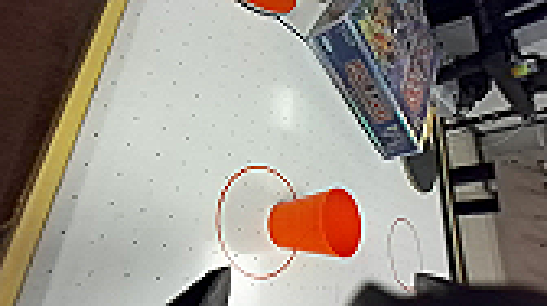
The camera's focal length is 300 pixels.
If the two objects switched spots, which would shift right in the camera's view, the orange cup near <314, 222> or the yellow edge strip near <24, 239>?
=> the yellow edge strip
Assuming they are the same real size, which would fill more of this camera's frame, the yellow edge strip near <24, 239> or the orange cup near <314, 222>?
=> the yellow edge strip
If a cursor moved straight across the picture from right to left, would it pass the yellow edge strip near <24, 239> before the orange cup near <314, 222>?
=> no
